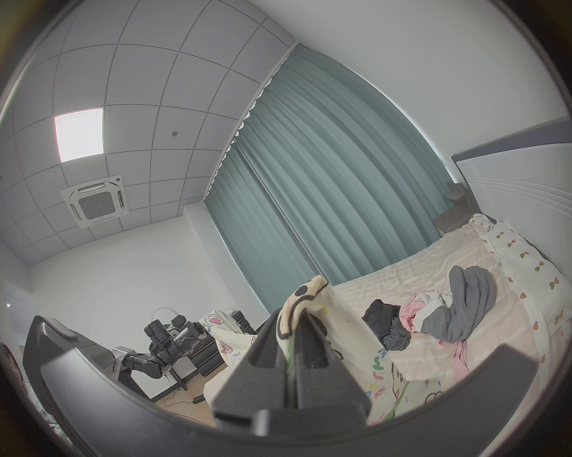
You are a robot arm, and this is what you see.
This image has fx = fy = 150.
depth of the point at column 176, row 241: 277.3 centimeters
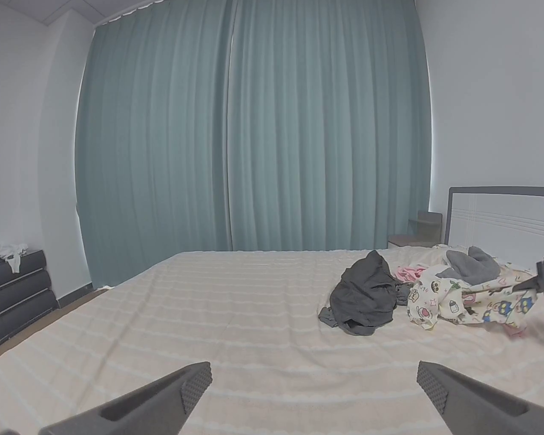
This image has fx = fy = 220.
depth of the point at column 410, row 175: 164.4 centimeters
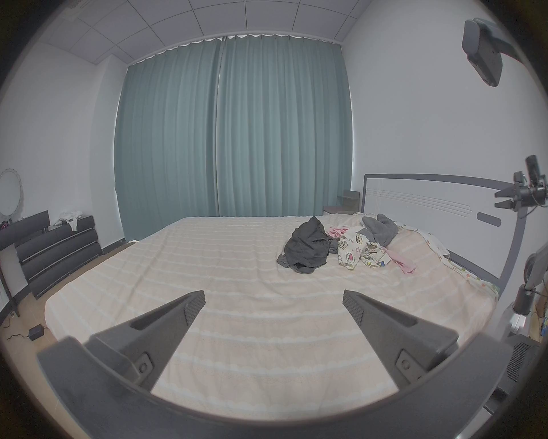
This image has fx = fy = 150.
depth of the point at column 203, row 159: 155.2 centimeters
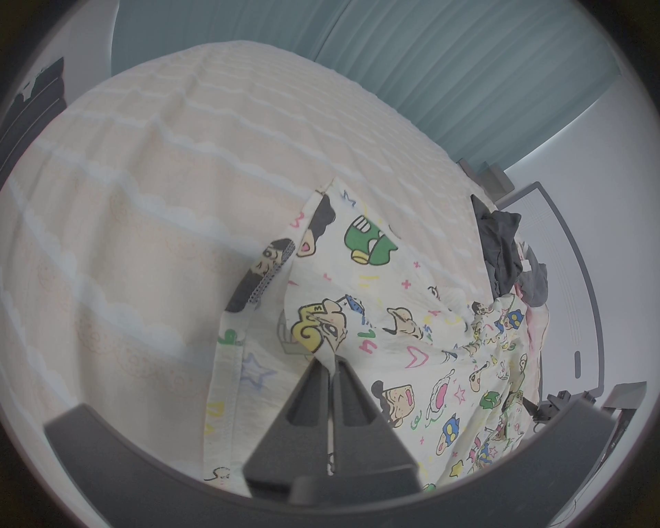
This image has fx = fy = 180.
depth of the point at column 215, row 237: 11.1 centimeters
